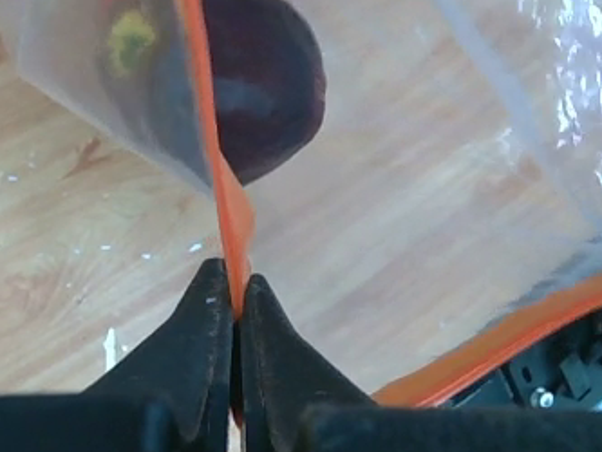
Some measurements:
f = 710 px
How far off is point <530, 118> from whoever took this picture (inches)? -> 18.5in
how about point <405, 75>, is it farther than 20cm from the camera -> yes
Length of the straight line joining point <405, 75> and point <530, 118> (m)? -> 0.099m
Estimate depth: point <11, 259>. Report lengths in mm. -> 317mm
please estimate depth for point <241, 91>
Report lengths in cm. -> 20.5cm
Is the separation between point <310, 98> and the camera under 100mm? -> no
